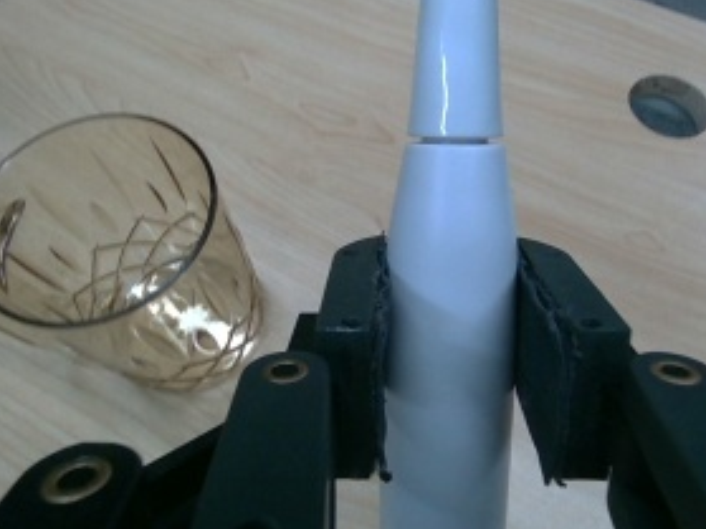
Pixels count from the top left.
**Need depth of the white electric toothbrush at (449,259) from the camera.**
0.086 m

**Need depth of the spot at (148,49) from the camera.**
0.348 m

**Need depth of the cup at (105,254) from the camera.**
0.235 m

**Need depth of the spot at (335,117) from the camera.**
0.317 m

